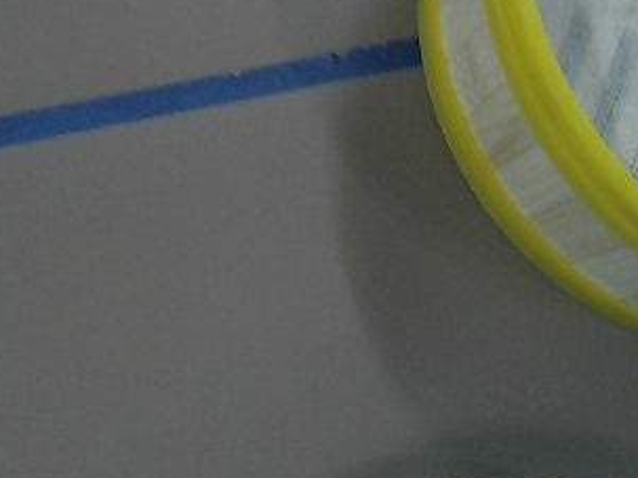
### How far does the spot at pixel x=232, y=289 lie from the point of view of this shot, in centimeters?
28.9

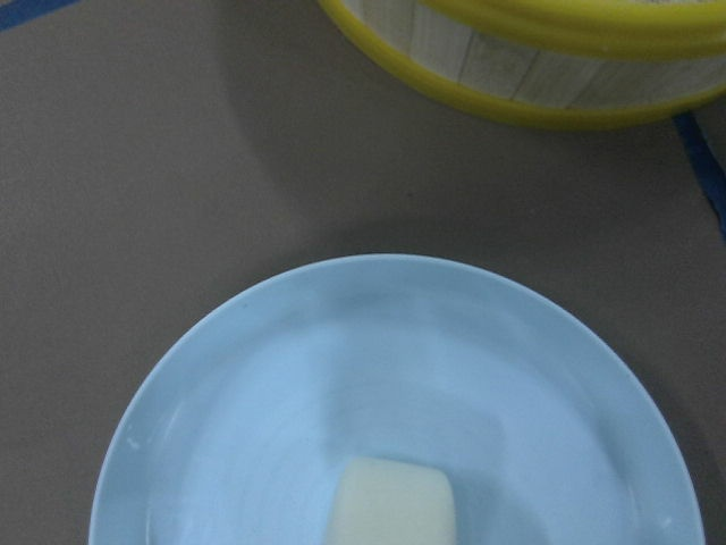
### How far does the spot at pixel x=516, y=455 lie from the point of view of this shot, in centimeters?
17.5

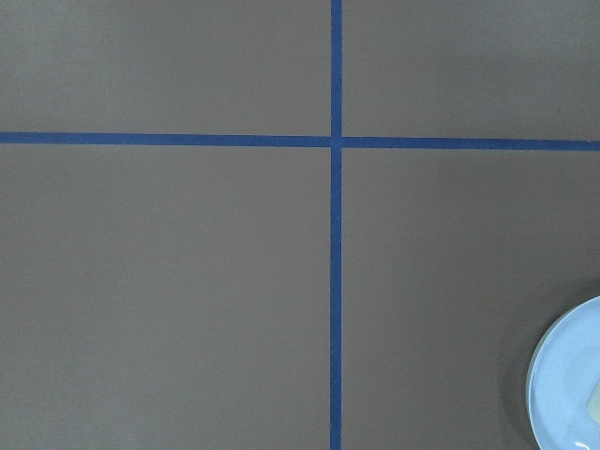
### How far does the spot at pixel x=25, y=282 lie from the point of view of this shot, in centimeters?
37.9

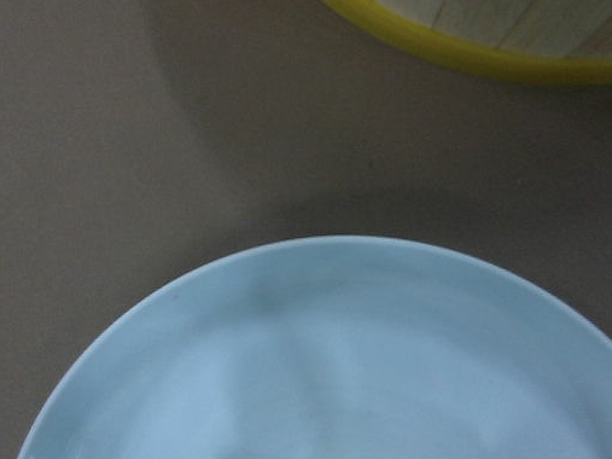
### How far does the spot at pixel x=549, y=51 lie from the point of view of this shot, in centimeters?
14.7

